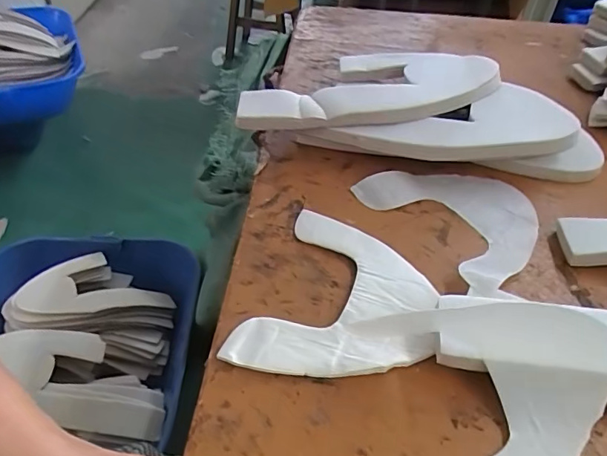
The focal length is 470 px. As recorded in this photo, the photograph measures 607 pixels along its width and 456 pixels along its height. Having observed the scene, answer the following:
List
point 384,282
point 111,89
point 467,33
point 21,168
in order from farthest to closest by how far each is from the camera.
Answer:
point 111,89 > point 21,168 > point 467,33 > point 384,282

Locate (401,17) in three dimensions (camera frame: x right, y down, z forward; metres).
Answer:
(0.187, -0.399, 0.884)

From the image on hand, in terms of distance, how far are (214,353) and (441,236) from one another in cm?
25.9

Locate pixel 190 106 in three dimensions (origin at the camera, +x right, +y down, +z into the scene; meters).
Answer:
(-0.442, -0.474, 1.820)

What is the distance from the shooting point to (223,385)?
36.5 cm

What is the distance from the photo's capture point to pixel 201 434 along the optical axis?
33.8cm

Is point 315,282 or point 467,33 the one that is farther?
point 467,33

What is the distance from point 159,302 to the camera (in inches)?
44.34

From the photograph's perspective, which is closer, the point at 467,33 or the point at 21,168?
the point at 467,33

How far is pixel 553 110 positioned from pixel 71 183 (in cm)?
150.1

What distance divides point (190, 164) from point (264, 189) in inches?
44.61

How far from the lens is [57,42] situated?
1464mm

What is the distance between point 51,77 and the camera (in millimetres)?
1366

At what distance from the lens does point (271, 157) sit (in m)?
0.57

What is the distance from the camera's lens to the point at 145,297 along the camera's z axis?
3.653 ft

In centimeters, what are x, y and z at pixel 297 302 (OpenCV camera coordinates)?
(-0.5, 6.7, 42.0)

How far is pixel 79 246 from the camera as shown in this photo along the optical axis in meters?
1.16

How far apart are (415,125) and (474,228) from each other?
14.2cm

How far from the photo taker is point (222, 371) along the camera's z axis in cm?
37.3

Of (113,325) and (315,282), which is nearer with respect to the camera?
(315,282)

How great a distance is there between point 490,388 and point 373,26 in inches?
27.16

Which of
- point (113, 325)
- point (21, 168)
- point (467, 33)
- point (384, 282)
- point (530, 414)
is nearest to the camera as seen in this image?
point (530, 414)

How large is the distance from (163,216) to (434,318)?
128.2cm
